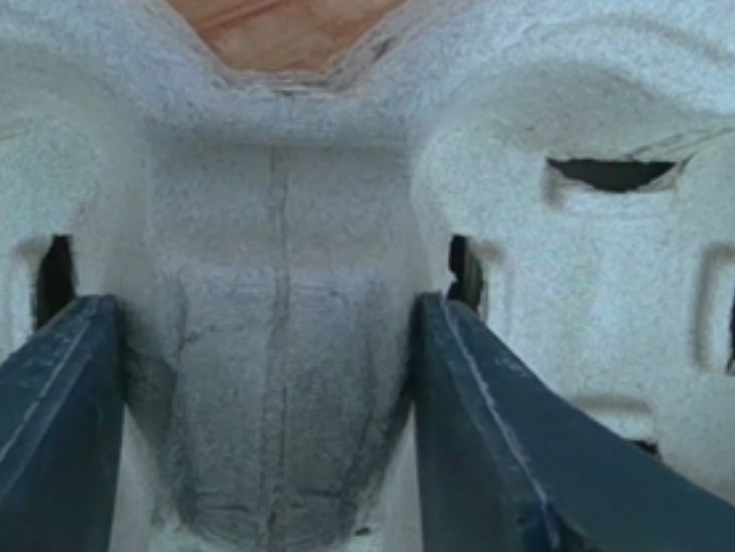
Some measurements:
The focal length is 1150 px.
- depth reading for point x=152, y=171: 0.131 meters
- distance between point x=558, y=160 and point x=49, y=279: 0.082 meters
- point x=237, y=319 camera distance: 0.125 meters
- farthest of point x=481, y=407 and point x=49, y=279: Point x=49, y=279
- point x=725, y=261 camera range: 0.189 meters
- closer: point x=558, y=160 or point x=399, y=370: Point x=399, y=370
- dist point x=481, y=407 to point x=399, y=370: 0.028 meters
